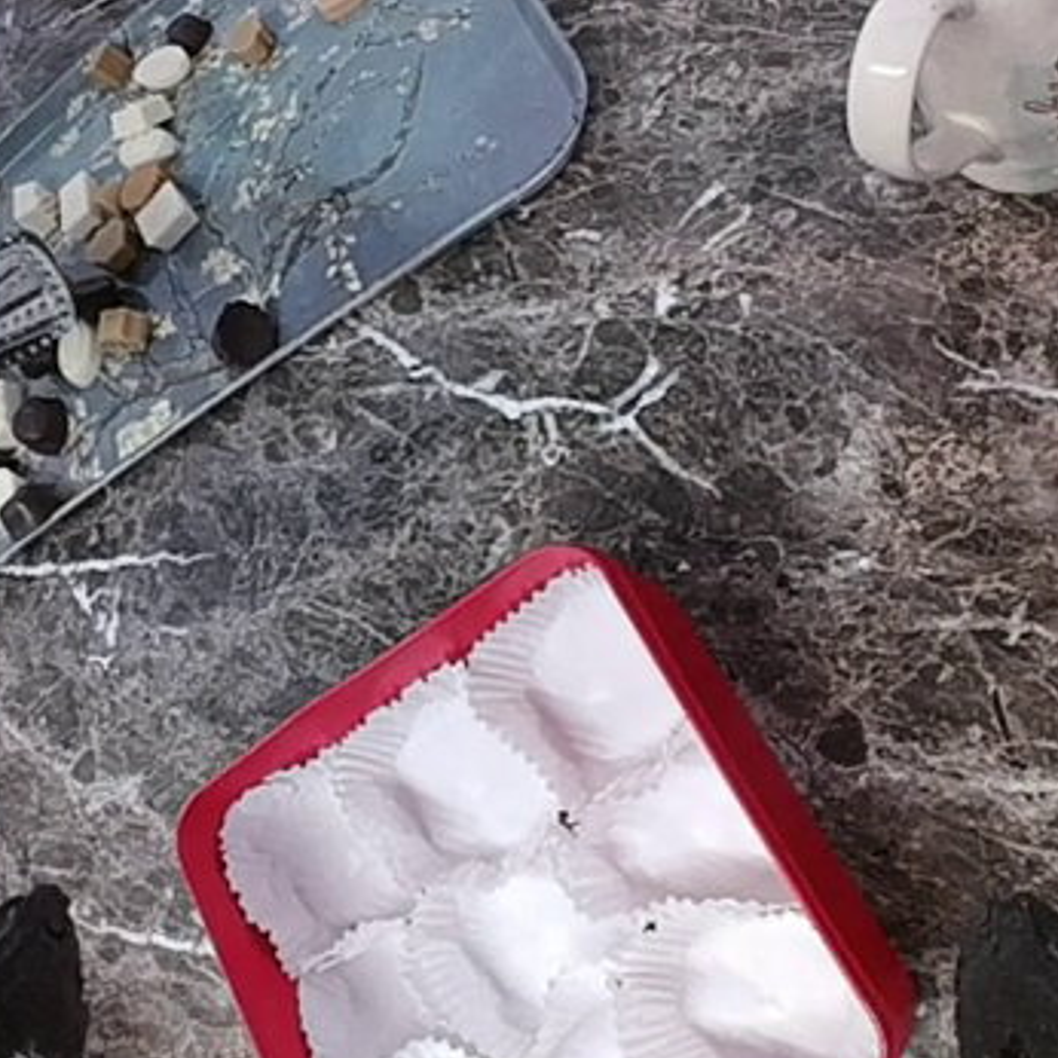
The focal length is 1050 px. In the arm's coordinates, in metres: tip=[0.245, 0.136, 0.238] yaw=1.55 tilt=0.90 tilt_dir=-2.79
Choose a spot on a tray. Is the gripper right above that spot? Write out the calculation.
Tray: at (337, 163)
Spot straight below the gripper: (829, 870)
Error right in the image ≈ -0.198 m
Error up in the image ≈ 0.307 m
Image right, in the arm's axes = (cos(yaw), sin(yaw)) = (cos(1.55), sin(1.55)) = (0.021, 1.000)
Image up, in the arm's axes = (-sin(yaw), cos(yaw)) = (-1.000, 0.021)
Move = error right × image right + error up × image up = -0.198 × (0.021, 1.000) + 0.307 × (-1.000, 0.021) = (-0.311, -0.192) m
Goal = tip + move = (0.245, 0.136) + (-0.311, -0.192) = (-0.066, -0.056) m
Distance to move = √((-0.311)² + (-0.192)²) = 0.365 m
Lined up (within 0.02 m)? 0.365 ≥ 0.02, so no
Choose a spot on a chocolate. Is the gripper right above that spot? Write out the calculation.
Chocolate: at (249, 331)
Spot straight below the gripper: (829, 870)
Error right in the image ≈ -0.232 m
Error up in the image ≈ 0.221 m
Image right, in the arm's axes = (cos(yaw), sin(yaw)) = (cos(1.55), sin(1.55)) = (0.021, 1.000)
Image up, in the arm's axes = (-sin(yaw), cos(yaw)) = (-1.000, 0.021)
Move = error right × image right + error up × image up = -0.232 × (0.021, 1.000) + 0.221 × (-1.000, 0.021) = (-0.226, -0.227) m
Goal = tip + move = (0.245, 0.136) + (-0.226, -0.227) = (0.019, -0.091) m
Distance to move = √((-0.226)² + (-0.227)²) = 0.320 m
Lined up (within 0.02 m)? 0.320 ≥ 0.02, so no
